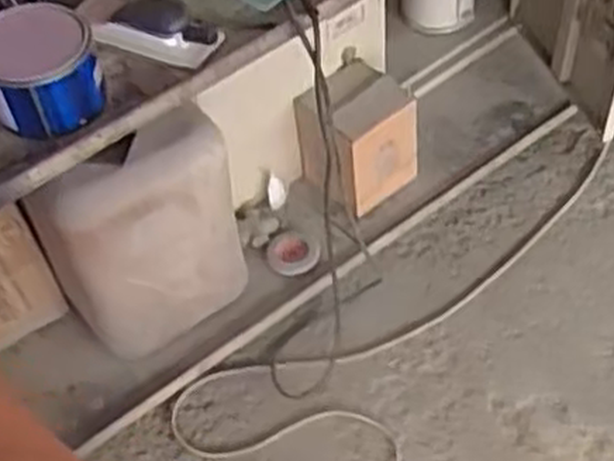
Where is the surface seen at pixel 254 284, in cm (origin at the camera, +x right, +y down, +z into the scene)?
(-9.3, 9.8, 162.4)

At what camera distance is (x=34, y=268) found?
1484 millimetres

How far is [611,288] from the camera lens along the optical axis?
5.719 ft

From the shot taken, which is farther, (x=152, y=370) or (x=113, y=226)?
(x=152, y=370)

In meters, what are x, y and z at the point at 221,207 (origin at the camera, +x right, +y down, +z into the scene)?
(-0.126, -0.031, 1.378)

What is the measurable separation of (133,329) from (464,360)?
0.620 metres

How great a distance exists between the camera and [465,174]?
1735 millimetres

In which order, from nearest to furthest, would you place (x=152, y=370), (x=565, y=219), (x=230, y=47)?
(x=230, y=47)
(x=152, y=370)
(x=565, y=219)

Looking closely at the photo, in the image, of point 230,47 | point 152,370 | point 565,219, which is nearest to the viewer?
point 230,47

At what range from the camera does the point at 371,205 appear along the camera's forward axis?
171.7 centimetres

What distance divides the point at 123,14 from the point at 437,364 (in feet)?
2.808

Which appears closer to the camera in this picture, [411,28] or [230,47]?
[230,47]

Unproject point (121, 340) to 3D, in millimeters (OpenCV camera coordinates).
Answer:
(-296, 178, 1462)

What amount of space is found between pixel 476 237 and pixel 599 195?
280mm

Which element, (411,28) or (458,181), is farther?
(411,28)

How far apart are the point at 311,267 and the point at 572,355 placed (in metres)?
0.521

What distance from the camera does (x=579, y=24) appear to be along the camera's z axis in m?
1.740

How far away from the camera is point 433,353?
1.681 meters

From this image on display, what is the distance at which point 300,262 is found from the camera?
5.322 feet

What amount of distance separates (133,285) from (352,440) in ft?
1.627

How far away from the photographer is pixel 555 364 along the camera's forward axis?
1.670 metres

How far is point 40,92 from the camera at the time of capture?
1056mm

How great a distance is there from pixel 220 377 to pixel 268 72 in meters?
0.537
